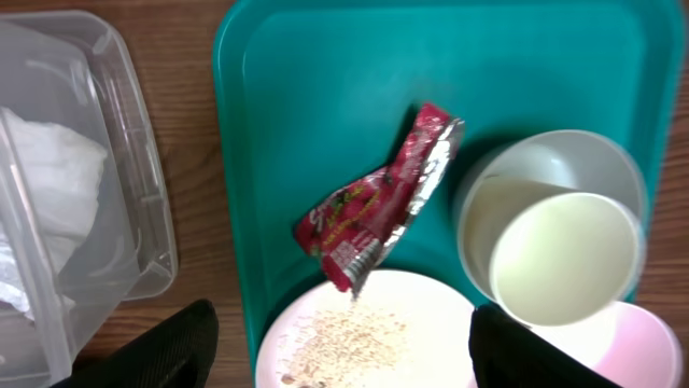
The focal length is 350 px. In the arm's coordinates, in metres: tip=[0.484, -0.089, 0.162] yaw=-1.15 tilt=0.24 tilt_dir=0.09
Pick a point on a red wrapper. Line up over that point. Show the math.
Red wrapper: pixel (348, 232)
Where the gripper would land: (327, 190)
Offset right in the image ≈ 0.013 m
Offset up in the image ≈ -0.025 m
Image right, in the arm's axes = (cos(yaw), sin(yaw)) = (cos(-1.15), sin(-1.15)) = (0.408, -0.913)
Image up, in the arm's axes = (-sin(yaw), cos(yaw)) = (0.913, 0.408)
Move = offset right × image right + offset up × image up = 0.013 × (0.408, -0.913) + (-0.025) × (0.913, 0.408) = (-0.018, -0.022) m
Target = tip + move = (0.484, -0.089) + (-0.018, -0.022) = (0.466, -0.111) m
Distance to move = √((-0.018)² + (-0.022)²) = 0.028 m
Lined up to begin with (within 0.02 m)? 0.028 ≥ 0.02, so no
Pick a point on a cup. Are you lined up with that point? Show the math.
Cup: pixel (553, 236)
Where the gripper would land: (327, 190)
Offset right in the image ≈ 0.115 m
Offset up in the image ≈ -0.007 m
Image right, in the arm's axes = (cos(yaw), sin(yaw)) = (cos(-1.15), sin(-1.15)) = (0.408, -0.913)
Image up, in the arm's axes = (-sin(yaw), cos(yaw)) = (0.913, 0.408)
Move = offset right × image right + offset up × image up = 0.115 × (0.408, -0.913) + (-0.007) × (0.913, 0.408) = (0.041, -0.108) m
Target = tip + move = (0.484, -0.089) + (0.041, -0.108) = (0.525, -0.197) m
Distance to move = √(0.041² + (-0.108)²) = 0.116 m
Lined up (within 0.02 m)? 0.116 ≥ 0.02, so no
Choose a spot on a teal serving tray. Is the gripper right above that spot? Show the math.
Teal serving tray: pixel (534, 66)
Where the gripper would land: (327, 190)
Offset right in the image ≈ 0.142 m
Offset up in the image ≈ 0.088 m
Image right, in the arm's axes = (cos(yaw), sin(yaw)) = (cos(-1.15), sin(-1.15)) = (0.408, -0.913)
Image up, in the arm's axes = (-sin(yaw), cos(yaw)) = (0.913, 0.408)
Move = offset right × image right + offset up × image up = 0.142 × (0.408, -0.913) + 0.088 × (0.913, 0.408) = (0.138, -0.094) m
Target = tip + move = (0.484, -0.089) + (0.138, -0.094) = (0.622, -0.183) m
Distance to move = √(0.138² + (-0.094)²) = 0.167 m
Lined up (within 0.02 m)? 0.167 ≥ 0.02, so no
